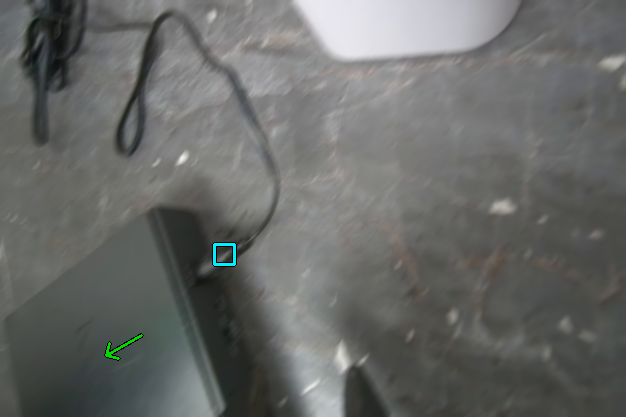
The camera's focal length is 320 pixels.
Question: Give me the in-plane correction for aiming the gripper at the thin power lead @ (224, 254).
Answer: Left 3.2 centimetres, up 0.9 centimetres

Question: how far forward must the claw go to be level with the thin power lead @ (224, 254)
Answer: 4.5 centimetres

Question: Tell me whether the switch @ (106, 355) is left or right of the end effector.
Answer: Left

